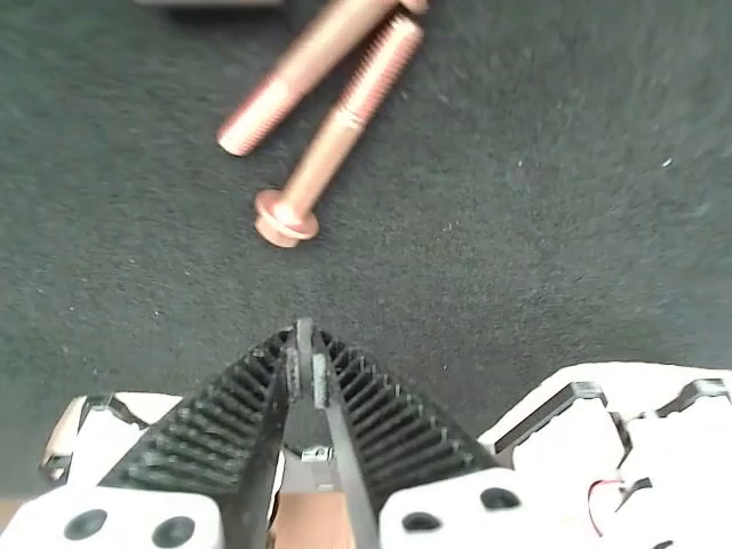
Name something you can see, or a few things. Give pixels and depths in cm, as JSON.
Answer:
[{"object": "black mat", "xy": [538, 172], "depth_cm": 15.8}]

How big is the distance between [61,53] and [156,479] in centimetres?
13.5

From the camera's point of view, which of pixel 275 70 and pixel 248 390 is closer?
pixel 248 390

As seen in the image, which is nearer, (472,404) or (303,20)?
(303,20)

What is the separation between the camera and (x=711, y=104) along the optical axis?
0.144 m

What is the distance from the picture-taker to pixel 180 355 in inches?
8.29

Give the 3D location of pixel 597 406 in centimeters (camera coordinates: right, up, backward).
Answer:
(9.0, -5.3, -20.2)

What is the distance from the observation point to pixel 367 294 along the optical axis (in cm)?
18.7

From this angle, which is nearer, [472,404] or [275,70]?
[275,70]

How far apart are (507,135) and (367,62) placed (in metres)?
0.046

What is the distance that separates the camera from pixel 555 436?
0.694ft

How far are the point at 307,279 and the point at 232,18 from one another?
0.086 meters

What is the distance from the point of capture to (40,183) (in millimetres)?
177

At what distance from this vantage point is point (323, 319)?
194mm

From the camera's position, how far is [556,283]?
0.580ft

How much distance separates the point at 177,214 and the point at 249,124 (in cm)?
4.6

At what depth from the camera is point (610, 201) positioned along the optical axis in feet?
0.528

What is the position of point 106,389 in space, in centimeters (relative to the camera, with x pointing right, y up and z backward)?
(-11.3, -5.1, -22.5)
